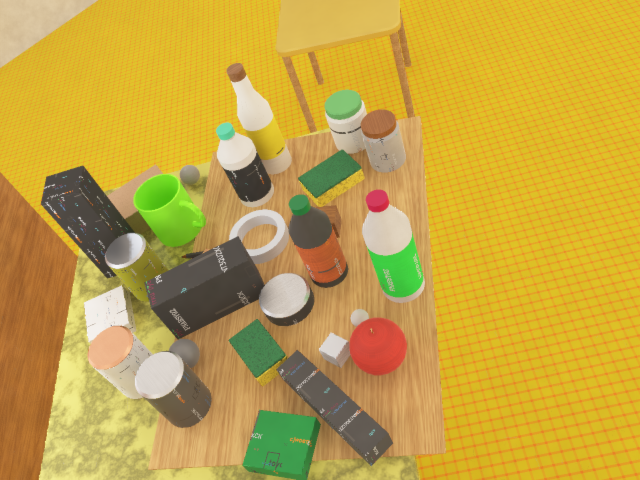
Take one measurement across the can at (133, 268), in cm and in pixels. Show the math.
True size ≈ 7.1 cm
Endpoints: (121, 279), (154, 251)
Size in pixels = √((154 − 121)² + (279 − 251)²) = 43 px
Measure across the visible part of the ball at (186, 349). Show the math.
True size ≈ 4.5 cm
Endpoints: (175, 341), (198, 359)
Size in pixels = √((198 − 175)² + (359 − 341)²) = 29 px
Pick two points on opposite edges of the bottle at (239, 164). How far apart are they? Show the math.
True size ≈ 6.5 cm
Endpoints: (225, 172), (258, 156)
Size in pixels = √((258 − 225)² + (172 − 156)²) = 37 px
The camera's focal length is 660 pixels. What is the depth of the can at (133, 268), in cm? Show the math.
Distance = focal length × true size ÷ size in pixels = 660 × 7.1 ÷ 43 = 109.0 cm
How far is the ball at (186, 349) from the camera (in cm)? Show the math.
Distance = focal length × true size ÷ size in pixels = 660 × 4.5 ÷ 29 = 102.4 cm
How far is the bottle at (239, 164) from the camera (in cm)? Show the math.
Distance = focal length × true size ÷ size in pixels = 660 × 6.5 ÷ 37 = 115.9 cm
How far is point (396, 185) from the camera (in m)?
1.180
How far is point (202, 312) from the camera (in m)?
1.075
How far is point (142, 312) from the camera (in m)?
1.160
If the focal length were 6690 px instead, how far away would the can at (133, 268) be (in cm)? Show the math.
Distance = focal length × true size ÷ size in pixels = 6690 × 7.1 ÷ 43 = 1104.6 cm
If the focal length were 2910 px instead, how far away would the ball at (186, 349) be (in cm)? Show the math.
Distance = focal length × true size ÷ size in pixels = 2910 × 4.5 ÷ 29 = 451.6 cm
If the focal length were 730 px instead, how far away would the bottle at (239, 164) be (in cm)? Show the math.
Distance = focal length × true size ÷ size in pixels = 730 × 6.5 ÷ 37 = 128.2 cm
